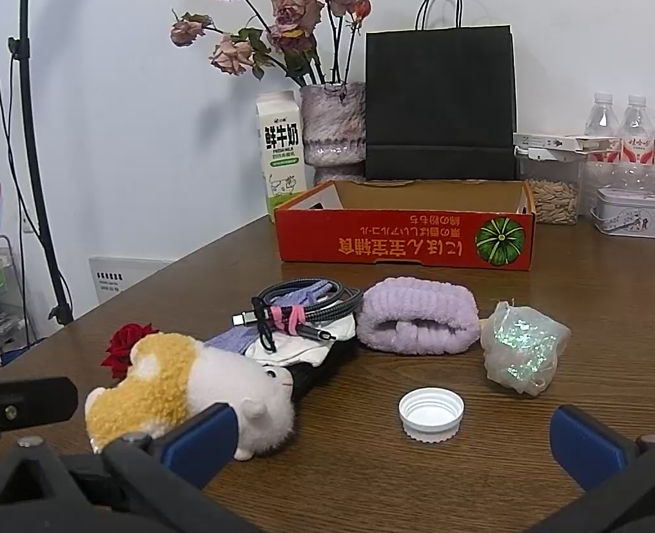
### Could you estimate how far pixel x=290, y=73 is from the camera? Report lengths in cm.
Maybe 81.3 centimeters.

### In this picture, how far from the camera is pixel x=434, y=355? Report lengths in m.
I'd say 0.378 meters.

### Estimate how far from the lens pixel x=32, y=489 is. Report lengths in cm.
Looks like 7.2 centimeters.

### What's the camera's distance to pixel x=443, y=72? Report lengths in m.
It's 0.717 meters away.

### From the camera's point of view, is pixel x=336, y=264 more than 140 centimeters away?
No.

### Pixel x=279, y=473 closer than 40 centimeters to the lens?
Yes.

